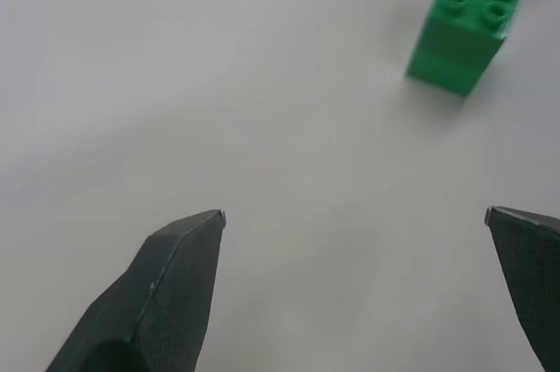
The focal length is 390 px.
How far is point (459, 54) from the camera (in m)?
0.158
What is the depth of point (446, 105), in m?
0.167
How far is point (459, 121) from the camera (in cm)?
16.5
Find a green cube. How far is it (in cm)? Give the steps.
Pixel: (465, 29)
Edges: (429, 14), (501, 43)
Span in the image = √((501 − 429)² + (43 − 14)²) = 78 px
Actual span ≈ 3.0 cm
Distance = focal length × actual span ÷ span in the image = 390 × 3.0 ÷ 78 = 15.0 cm
